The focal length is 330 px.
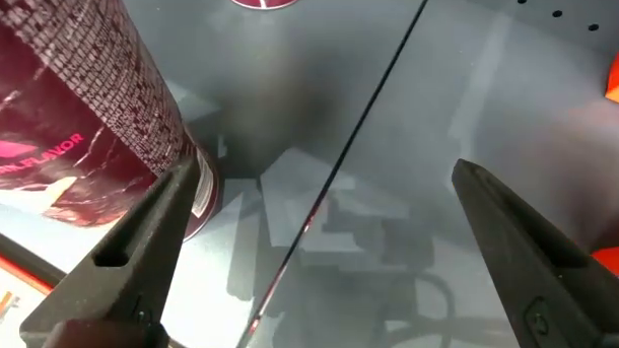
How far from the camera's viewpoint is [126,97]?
0.092 m

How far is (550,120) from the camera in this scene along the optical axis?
9.25 inches

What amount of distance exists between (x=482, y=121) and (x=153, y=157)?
0.212m

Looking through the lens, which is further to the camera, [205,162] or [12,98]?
[205,162]

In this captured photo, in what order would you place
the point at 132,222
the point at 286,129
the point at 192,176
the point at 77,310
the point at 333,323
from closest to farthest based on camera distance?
the point at 77,310 → the point at 132,222 → the point at 192,176 → the point at 333,323 → the point at 286,129

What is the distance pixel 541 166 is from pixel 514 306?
0.561 ft

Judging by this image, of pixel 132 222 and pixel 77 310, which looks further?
pixel 132 222

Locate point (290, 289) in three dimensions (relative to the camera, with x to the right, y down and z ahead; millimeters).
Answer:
(-10, 64, 183)

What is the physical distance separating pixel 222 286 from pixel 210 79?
0.144 meters

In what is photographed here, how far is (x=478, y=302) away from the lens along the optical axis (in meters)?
0.184

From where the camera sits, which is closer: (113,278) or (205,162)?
(113,278)

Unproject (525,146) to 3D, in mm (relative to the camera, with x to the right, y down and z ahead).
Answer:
(146, -18, 226)

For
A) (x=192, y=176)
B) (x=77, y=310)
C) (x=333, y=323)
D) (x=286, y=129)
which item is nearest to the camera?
(x=77, y=310)

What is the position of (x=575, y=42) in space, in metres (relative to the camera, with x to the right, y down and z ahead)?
(0.203, -0.101, 0.256)

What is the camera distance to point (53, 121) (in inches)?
2.96

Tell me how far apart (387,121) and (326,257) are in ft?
0.334

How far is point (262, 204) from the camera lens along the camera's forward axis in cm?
20.3

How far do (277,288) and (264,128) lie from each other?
4.07 inches

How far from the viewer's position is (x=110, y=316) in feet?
0.204

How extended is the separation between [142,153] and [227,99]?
0.132 m

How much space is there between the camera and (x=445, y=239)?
198 millimetres

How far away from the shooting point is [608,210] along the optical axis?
0.211m

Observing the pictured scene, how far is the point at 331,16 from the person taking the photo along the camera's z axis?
0.869ft
